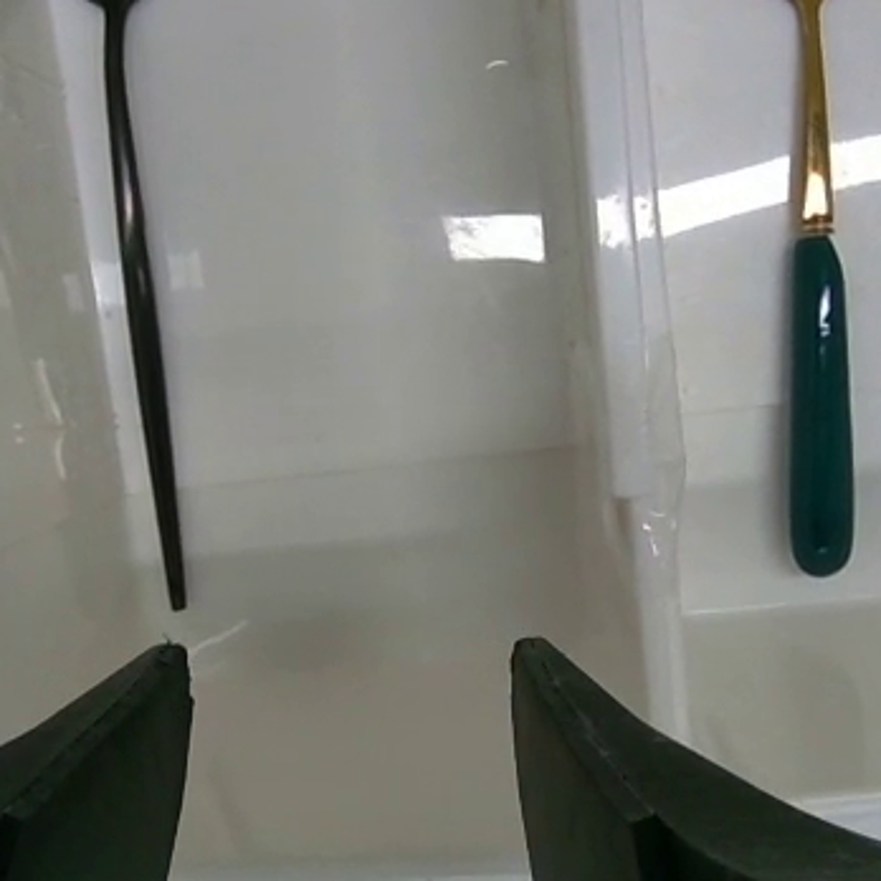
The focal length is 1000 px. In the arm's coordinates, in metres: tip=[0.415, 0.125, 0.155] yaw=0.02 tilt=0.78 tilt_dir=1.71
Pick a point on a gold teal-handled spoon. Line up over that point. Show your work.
Gold teal-handled spoon: at (811, 299)
Going straight down, the gripper lands at: (420, 561)
Offset right in the image ≈ 0.094 m
Offset up in the image ≈ 0.064 m
Image right, in the arm's axes = (cos(yaw), sin(yaw)) = (cos(0.02), sin(0.02)) = (1.000, 0.020)
Image up, in the arm's axes = (-sin(yaw), cos(yaw)) = (-0.020, 1.000)
Move = offset right * image right + offset up * image up = 0.094 * (1.000, 0.020) + 0.064 * (-0.020, 1.000) = (0.093, 0.066) m
Goal = tip + move = (0.415, 0.125) + (0.093, 0.066) = (0.508, 0.191) m
Length of the move = sqrt(0.093^2 + 0.066^2) = 0.114 m
Lined up before the move (within 0.02 m)? 0.114 >= 0.02, so no
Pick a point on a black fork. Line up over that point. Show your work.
Black fork: at (140, 299)
Going straight down, the gripper lands at: (420, 561)
Offset right in the image ≈ -0.073 m
Offset up in the image ≈ 0.069 m
Image right, in the arm's axes = (cos(yaw), sin(yaw)) = (cos(0.02), sin(0.02)) = (1.000, 0.020)
Image up, in the arm's axes = (-sin(yaw), cos(yaw)) = (-0.020, 1.000)
Move = offset right * image right + offset up * image up = -0.073 * (1.000, 0.020) + 0.069 * (-0.020, 1.000) = (-0.074, 0.068) m
Goal = tip + move = (0.415, 0.125) + (-0.074, 0.068) = (0.341, 0.193) m
Length of the move = sqrt((-0.074)^2 + 0.068^2) = 0.100 m
Lined up before the move (within 0.02 m)? 0.100 >= 0.02, so no
